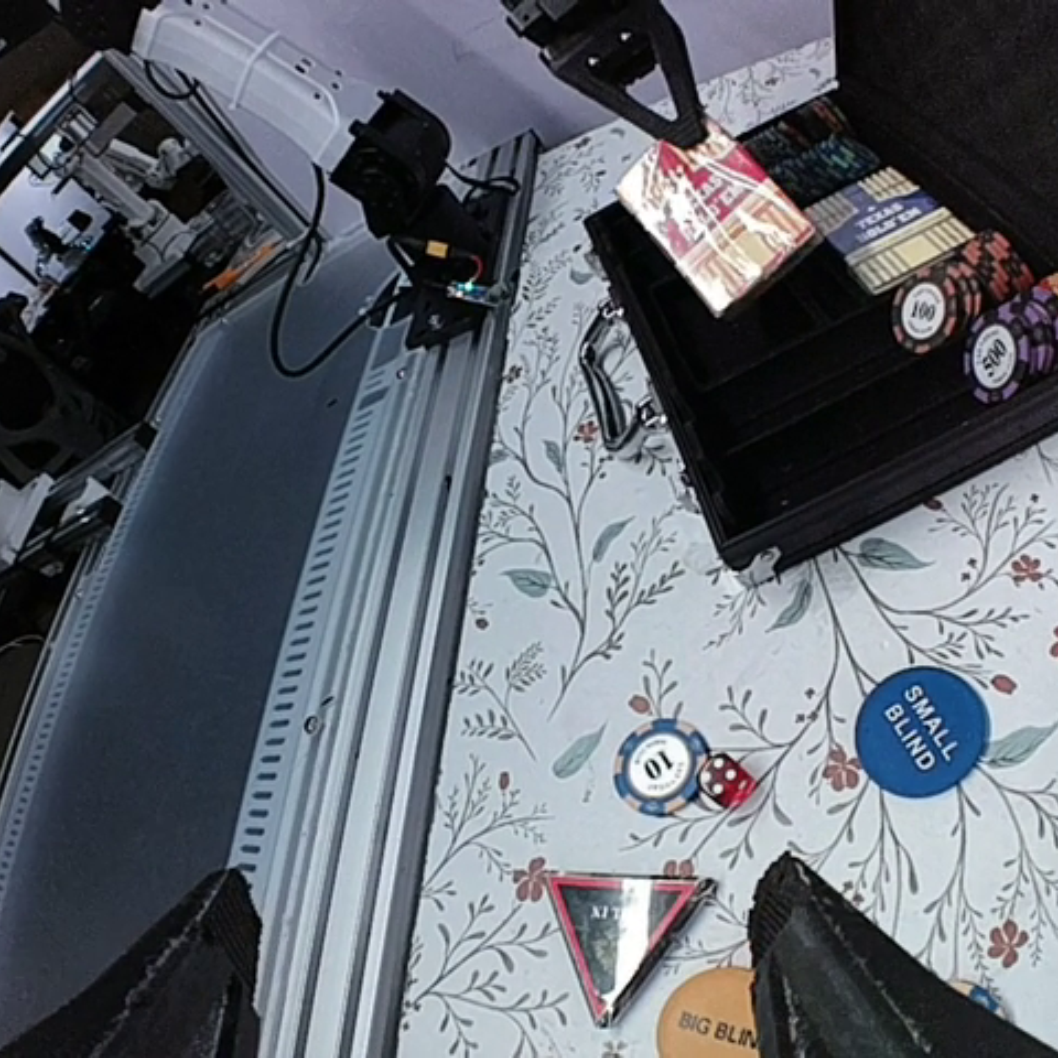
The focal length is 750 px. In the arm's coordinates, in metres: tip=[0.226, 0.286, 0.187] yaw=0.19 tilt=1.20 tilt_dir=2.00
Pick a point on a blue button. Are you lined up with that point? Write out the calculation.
Blue button: pixel (924, 721)
Going straight down, the gripper lands at: (787, 965)
Offset right in the image ≈ 0.065 m
Offset up in the image ≈ 0.071 m
Image right, in the arm's axes = (cos(yaw), sin(yaw)) = (cos(0.19), sin(0.19)) = (0.982, 0.189)
Image up, in the arm's axes = (-sin(yaw), cos(yaw)) = (-0.189, 0.982)
Move = offset right × image right + offset up × image up = 0.065 × (0.982, 0.189) + 0.071 × (-0.189, 0.982) = (0.050, 0.082) m
New position = tip + move = (0.226, 0.286) + (0.050, 0.082) = (0.276, 0.368) m
Length of the move = √(0.050² + 0.082²) = 0.096 m
Lined up (within 0.02 m)? 0.096 ≥ 0.02, so no
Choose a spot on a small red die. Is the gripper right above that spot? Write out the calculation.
Small red die: pixel (724, 781)
Going straight down, the gripper lands at: (787, 965)
Offset right in the image ≈ -0.010 m
Offset up in the image ≈ 0.069 m
Image right, in the arm's axes = (cos(yaw), sin(yaw)) = (cos(0.19), sin(0.19)) = (0.982, 0.189)
Image up, in the arm's axes = (-sin(yaw), cos(yaw)) = (-0.189, 0.982)
Move = offset right × image right + offset up × image up = -0.010 × (0.982, 0.189) + 0.069 × (-0.189, 0.982) = (-0.023, 0.066) m
New position = tip + move = (0.226, 0.286) + (-0.023, 0.066) = (0.203, 0.352) m
Length of the move = √((-0.023)² + 0.066²) = 0.070 m
Lined up (within 0.02 m)? 0.070 ≥ 0.02, so no
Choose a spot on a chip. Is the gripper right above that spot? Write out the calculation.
Chip: pixel (660, 759)
Going straight down, the gripper lands at: (787, 965)
Offset right in the image ≈ -0.037 m
Offset up in the image ≈ 0.089 m
Image right, in the arm's axes = (cos(yaw), sin(yaw)) = (cos(0.19), sin(0.19)) = (0.982, 0.189)
Image up, in the arm's axes = (-sin(yaw), cos(yaw)) = (-0.189, 0.982)
Move = offset right × image right + offset up × image up = -0.037 × (0.982, 0.189) + 0.089 × (-0.189, 0.982) = (-0.053, 0.080) m
New position = tip + move = (0.226, 0.286) + (-0.053, 0.080) = (0.173, 0.366) m
Length of the move = √((-0.053)² + 0.080²) = 0.096 m
Lined up (within 0.02 m)? 0.096 ≥ 0.02, so no
